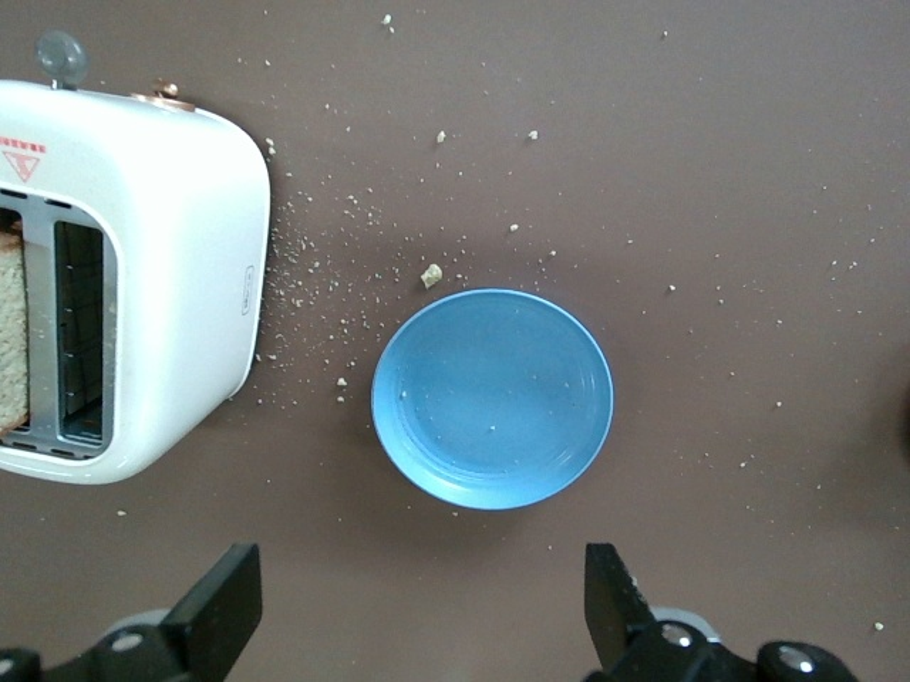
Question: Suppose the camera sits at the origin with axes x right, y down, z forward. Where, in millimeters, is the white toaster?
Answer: (-161, -75, 271)

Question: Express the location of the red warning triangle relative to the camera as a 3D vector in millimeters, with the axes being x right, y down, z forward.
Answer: (-211, -89, 264)

